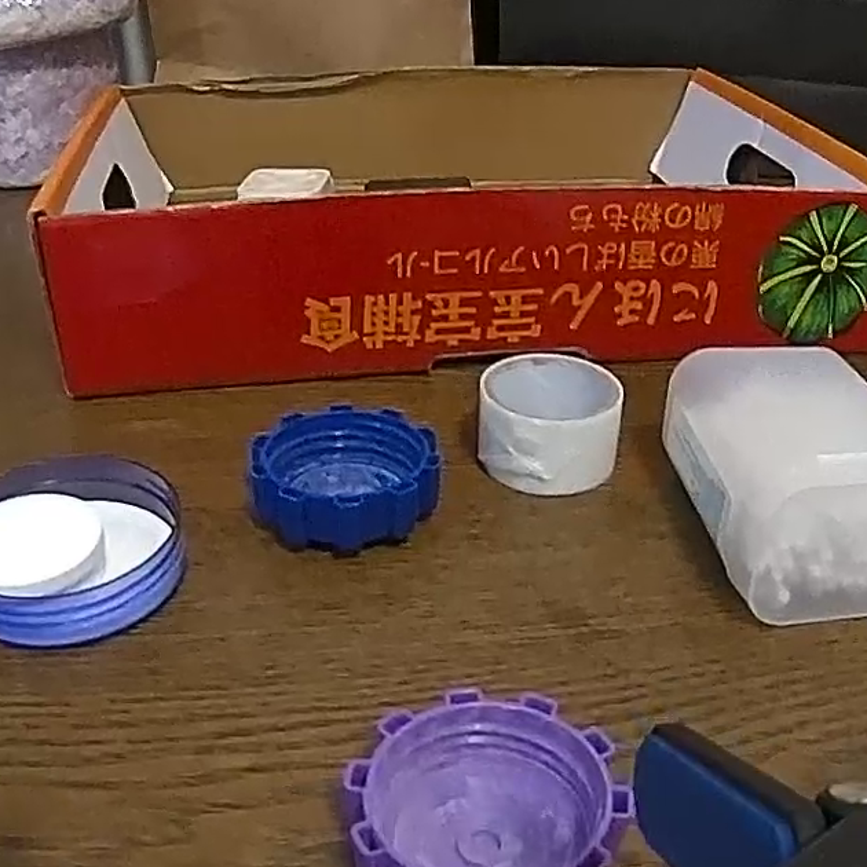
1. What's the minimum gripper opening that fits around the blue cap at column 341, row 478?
Somewhere near 5.3cm.
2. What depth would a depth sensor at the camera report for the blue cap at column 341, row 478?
It's 30.0cm away.
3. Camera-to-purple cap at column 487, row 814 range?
About 19.3cm from the camera.
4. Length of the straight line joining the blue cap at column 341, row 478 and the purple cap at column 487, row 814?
Looks like 12.9cm.
